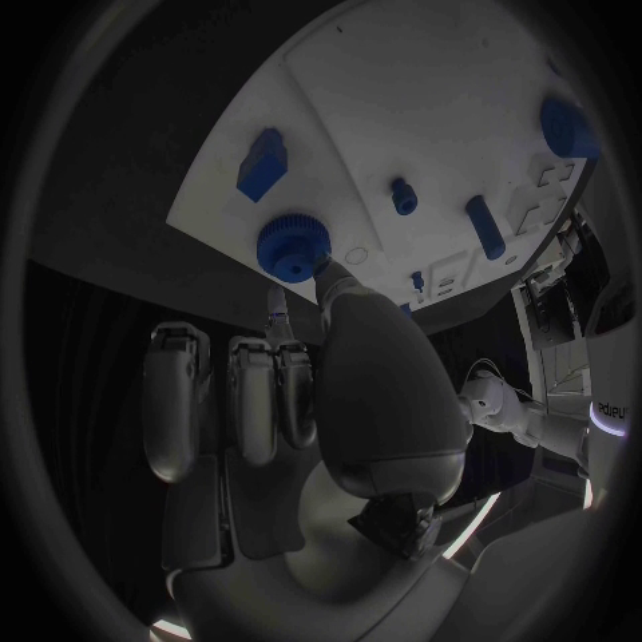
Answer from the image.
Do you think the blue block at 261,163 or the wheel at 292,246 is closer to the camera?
the blue block
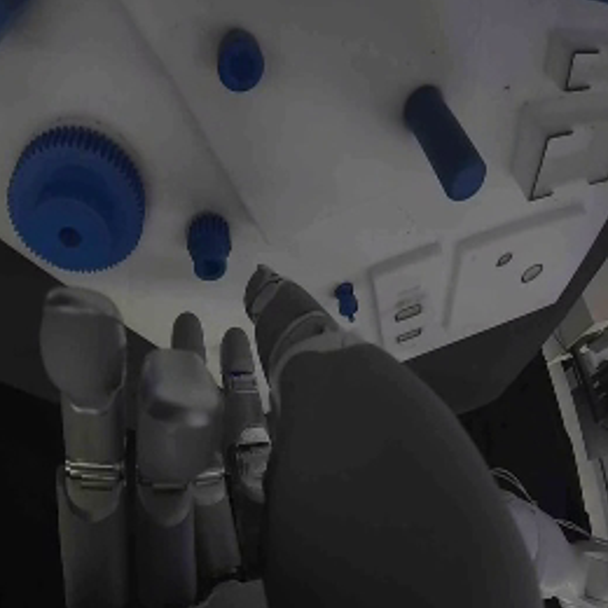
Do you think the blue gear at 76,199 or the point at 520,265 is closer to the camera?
the blue gear at 76,199
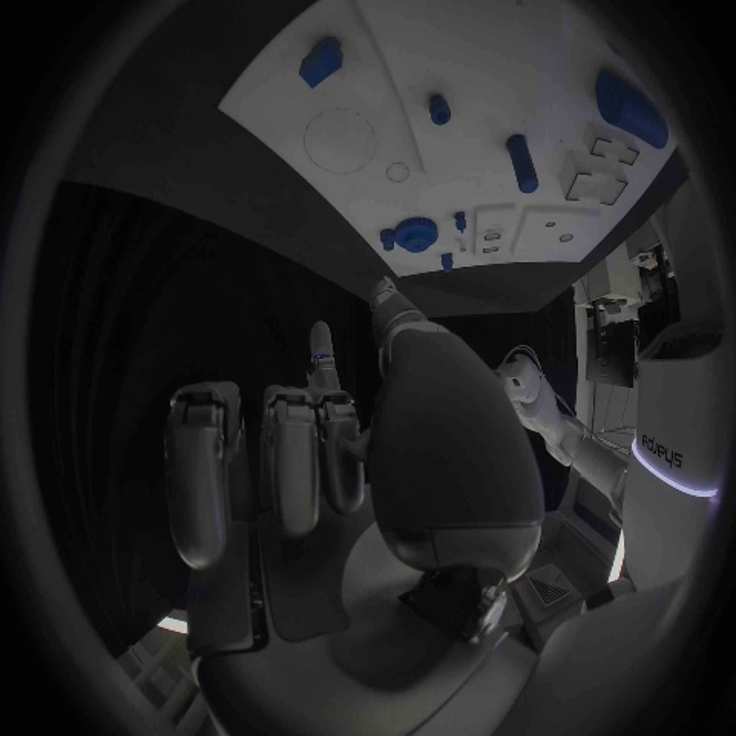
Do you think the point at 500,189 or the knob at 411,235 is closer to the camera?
the point at 500,189
